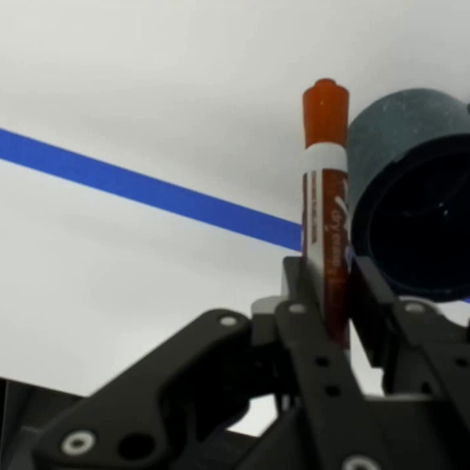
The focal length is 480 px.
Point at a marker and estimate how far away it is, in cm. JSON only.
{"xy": [324, 96], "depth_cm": 17.9}
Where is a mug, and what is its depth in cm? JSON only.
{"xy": [452, 201], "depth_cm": 30.3}
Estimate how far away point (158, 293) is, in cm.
39.3
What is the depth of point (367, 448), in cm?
7.2
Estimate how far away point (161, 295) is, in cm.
39.5
